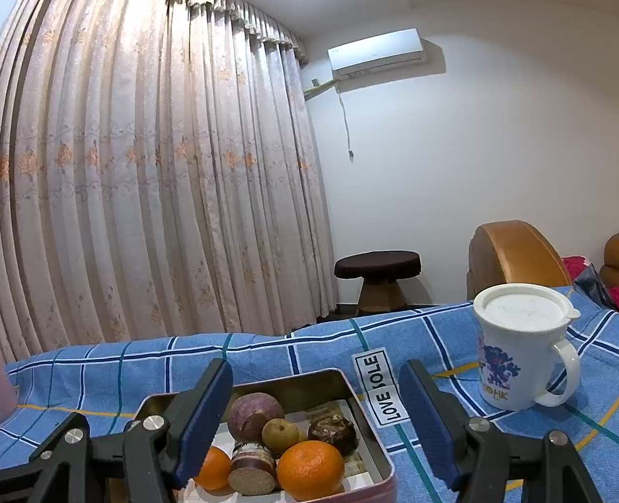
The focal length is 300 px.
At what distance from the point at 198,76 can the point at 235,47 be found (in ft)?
1.791

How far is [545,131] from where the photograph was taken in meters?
1.665

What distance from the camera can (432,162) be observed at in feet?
7.111

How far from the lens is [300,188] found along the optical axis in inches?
88.55

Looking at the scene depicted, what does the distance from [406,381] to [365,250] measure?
2478 millimetres

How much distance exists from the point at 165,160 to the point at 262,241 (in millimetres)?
811

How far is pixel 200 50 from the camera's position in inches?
54.88

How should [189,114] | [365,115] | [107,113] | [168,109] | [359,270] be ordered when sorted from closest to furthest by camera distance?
[107,113]
[168,109]
[189,114]
[359,270]
[365,115]

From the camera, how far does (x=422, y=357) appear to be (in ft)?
0.924

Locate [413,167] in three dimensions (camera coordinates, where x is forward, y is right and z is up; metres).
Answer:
(2.248, 0.833, 0.701)

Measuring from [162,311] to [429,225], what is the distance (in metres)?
2.008

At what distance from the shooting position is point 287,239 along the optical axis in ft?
6.844

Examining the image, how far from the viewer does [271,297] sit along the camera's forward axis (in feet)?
6.220

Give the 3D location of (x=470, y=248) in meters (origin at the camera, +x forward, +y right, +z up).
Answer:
(1.690, 1.016, 0.042)

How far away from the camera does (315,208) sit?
7.924ft

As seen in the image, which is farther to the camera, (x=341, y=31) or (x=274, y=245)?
(x=341, y=31)

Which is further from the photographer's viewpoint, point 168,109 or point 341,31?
point 341,31

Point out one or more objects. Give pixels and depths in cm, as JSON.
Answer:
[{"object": "white lidded mug", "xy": [521, 347], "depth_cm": 18.0}, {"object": "small brown-green fruit", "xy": [279, 432], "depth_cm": 18.3}, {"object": "purple round fruit", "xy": [254, 416], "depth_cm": 20.5}, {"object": "stool", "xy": [378, 273], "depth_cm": 189.4}]
